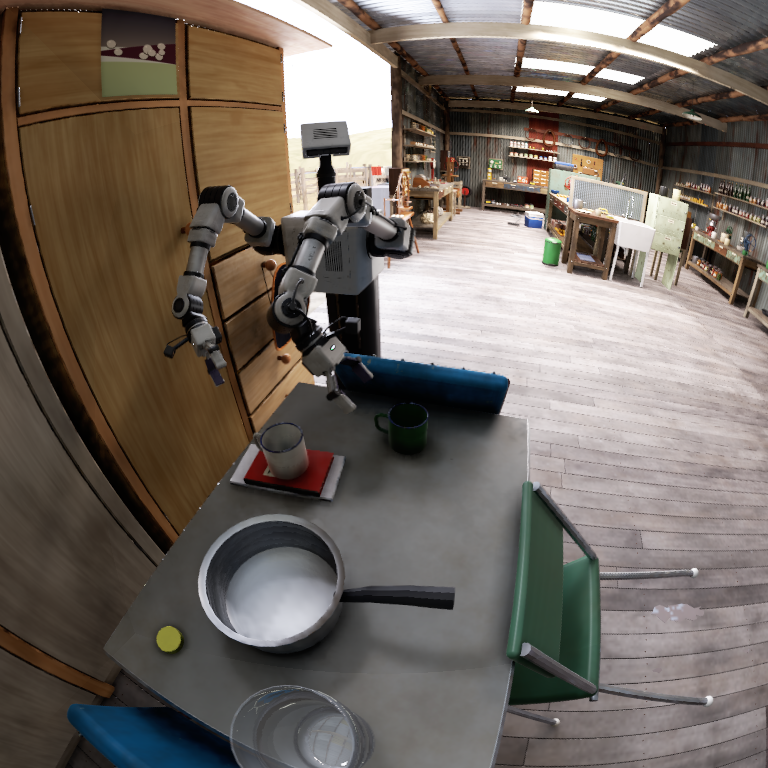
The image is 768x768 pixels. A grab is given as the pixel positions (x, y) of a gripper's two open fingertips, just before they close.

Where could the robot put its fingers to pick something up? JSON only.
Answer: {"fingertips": [[385, 431], [428, 435]]}

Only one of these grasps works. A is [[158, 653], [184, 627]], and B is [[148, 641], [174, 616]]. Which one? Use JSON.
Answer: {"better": "A", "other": "slips"}

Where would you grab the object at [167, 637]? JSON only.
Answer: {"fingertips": [[161, 657], [181, 625]]}

